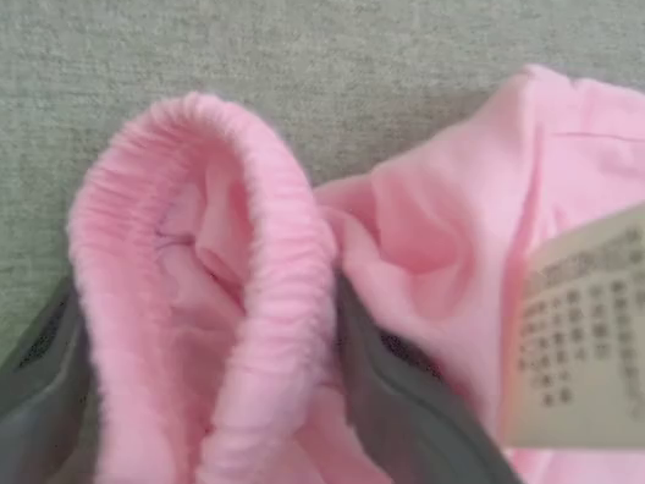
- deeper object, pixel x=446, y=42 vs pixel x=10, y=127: pixel x=446, y=42
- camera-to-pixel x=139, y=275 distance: 98 mm
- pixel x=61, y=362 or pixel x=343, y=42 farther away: pixel x=343, y=42
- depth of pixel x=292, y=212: 97 mm
